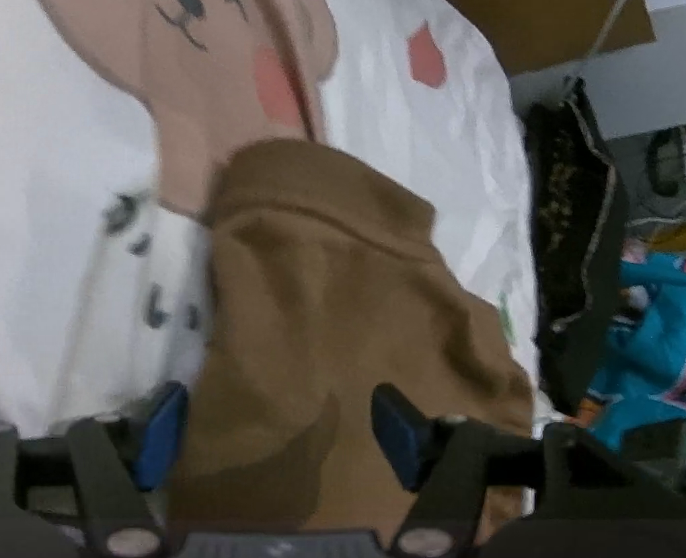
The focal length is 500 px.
Q: Estimate, in the real 3D scene, the distance from the point at (161, 261) to the point at (672, 470).
A: 353mm
Q: does the camera sit more than 50mm from the point at (24, 384)
A: yes
Q: Tell me the distance from the viewpoint to the point at (161, 261).
A: 145mm
Q: 60mm: is the point at (126, 213) farther than that from the camera?
A: yes
Q: Calculate the distance from the point at (664, 56) to the point at (24, 384).
A: 676mm
Q: Distance of the point at (148, 312) relative to the point at (126, 213)?
A: 30mm
